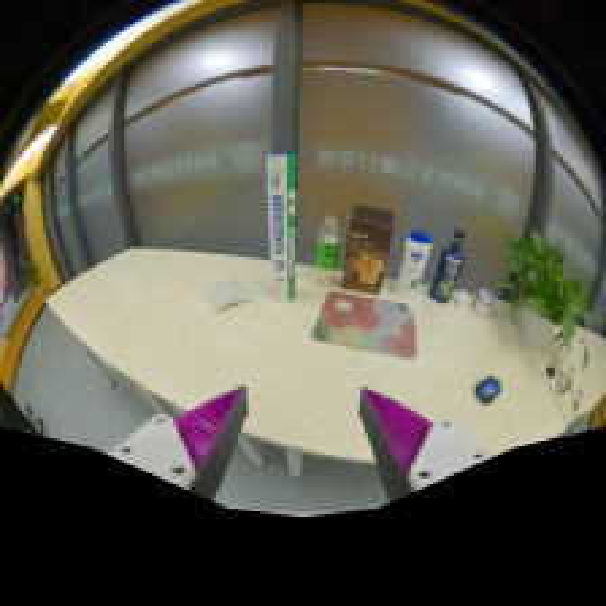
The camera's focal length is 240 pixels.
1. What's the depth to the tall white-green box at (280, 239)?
Approx. 54 centimetres.
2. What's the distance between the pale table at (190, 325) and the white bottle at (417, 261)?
Approx. 64 centimetres.
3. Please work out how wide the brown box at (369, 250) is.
Approx. 12 centimetres.
